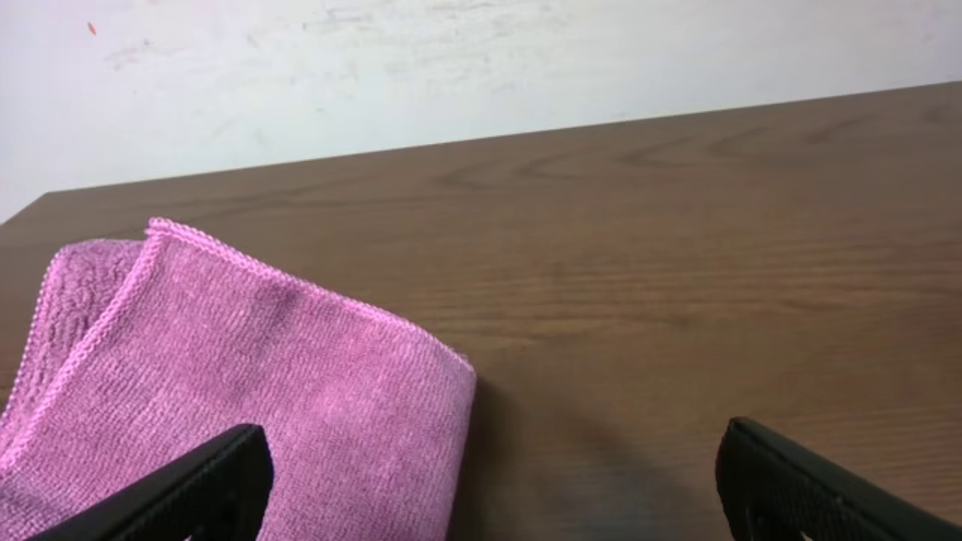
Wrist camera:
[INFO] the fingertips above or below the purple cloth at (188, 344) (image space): below
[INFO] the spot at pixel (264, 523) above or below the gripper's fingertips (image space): below
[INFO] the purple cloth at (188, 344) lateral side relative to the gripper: left
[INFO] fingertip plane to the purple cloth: 7.1 cm
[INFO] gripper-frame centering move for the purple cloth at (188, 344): 10.4 cm left / 2.6 cm down
